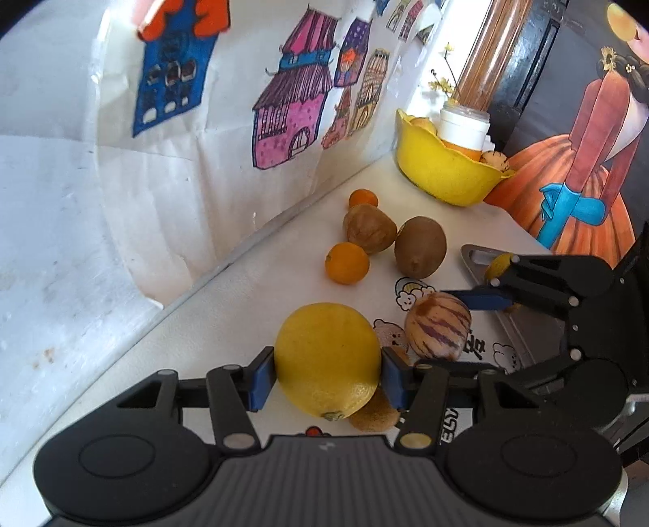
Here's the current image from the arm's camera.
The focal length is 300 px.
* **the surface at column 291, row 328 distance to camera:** 5 in
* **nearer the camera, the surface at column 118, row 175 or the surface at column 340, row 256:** the surface at column 118, row 175
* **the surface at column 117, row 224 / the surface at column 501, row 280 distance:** 9 in
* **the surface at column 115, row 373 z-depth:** 5 in
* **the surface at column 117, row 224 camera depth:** 4 in
